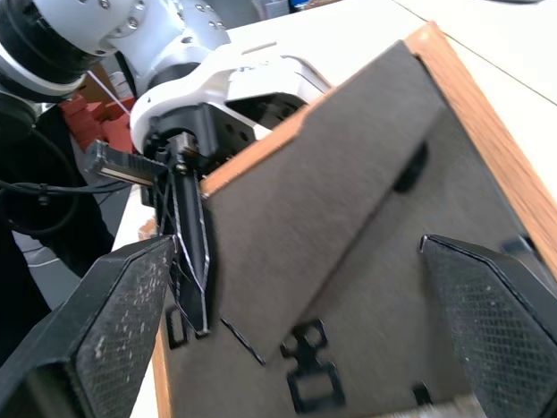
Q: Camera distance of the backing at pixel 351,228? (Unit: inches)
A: 4.3 in.
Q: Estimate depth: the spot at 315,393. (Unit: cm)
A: 10.7 cm.
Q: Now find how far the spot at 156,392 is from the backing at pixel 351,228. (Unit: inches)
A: 3.9 in.
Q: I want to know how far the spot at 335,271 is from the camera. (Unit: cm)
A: 11.1 cm.
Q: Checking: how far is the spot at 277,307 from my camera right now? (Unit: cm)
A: 11.7 cm.
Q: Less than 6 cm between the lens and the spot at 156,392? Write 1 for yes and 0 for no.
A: 0
